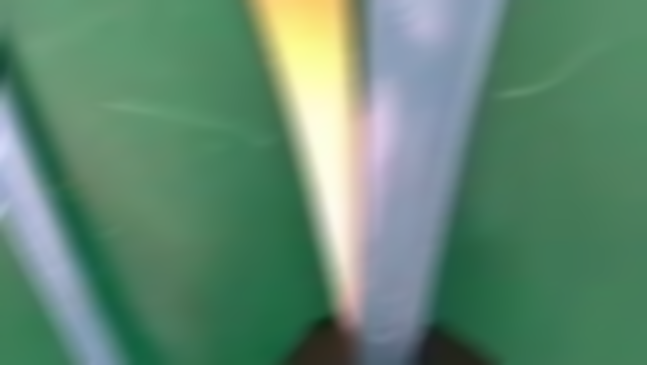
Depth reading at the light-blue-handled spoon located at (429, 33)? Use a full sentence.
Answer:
Measured from the camera, the light-blue-handled spoon located at (429, 33) is 0.098 meters away.
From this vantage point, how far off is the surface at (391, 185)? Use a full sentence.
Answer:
Relative to the camera, the surface at (391, 185) sits at a depth of 0.099 meters.
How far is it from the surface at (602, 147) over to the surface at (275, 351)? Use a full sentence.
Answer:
The real-world distance between the surface at (602, 147) and the surface at (275, 351) is approximately 0.051 meters.
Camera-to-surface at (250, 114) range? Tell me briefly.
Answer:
The depth of the surface at (250, 114) is 0.104 meters.
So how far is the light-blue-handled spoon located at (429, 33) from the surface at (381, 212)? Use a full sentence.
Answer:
The surface at (381, 212) lies at a distance from the light-blue-handled spoon located at (429, 33) of about 0.022 meters.
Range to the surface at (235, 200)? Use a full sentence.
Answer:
The camera is separated from the surface at (235, 200) by 0.106 meters.
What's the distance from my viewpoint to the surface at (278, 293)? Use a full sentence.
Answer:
In camera coordinates, the surface at (278, 293) has a depth of 0.106 meters.
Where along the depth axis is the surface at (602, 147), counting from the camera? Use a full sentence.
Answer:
Seen from the camera, the surface at (602, 147) lies at a depth of 0.109 meters.
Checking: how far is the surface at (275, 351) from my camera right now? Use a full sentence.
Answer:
The surface at (275, 351) lies at roughly 0.105 meters from the camera.
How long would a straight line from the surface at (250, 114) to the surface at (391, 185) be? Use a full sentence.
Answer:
The straight-line distance between the surface at (250, 114) and the surface at (391, 185) is 0.020 meters.
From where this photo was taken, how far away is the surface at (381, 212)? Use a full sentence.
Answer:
The estimated depth of the surface at (381, 212) from the camera is 0.098 meters.
